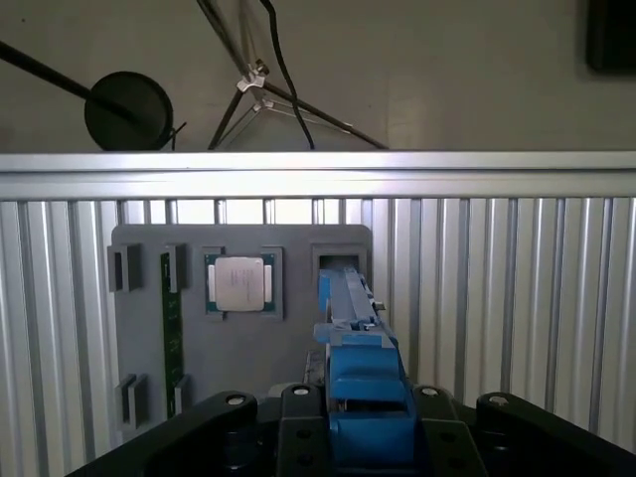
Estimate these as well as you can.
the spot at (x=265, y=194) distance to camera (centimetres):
31.5
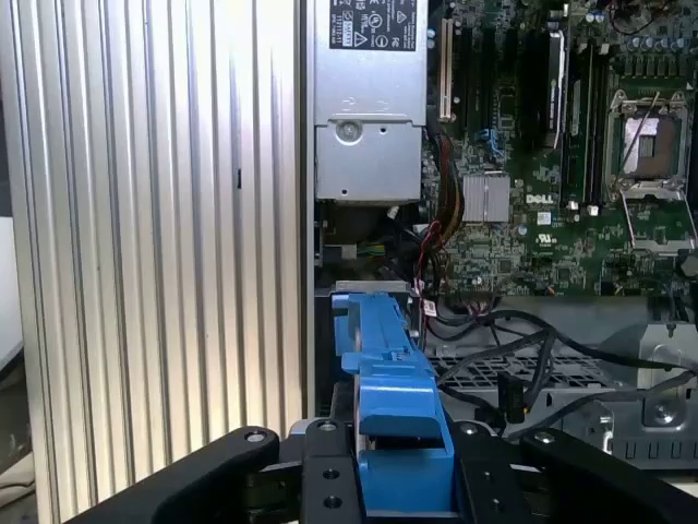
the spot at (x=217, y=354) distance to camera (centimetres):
45.5
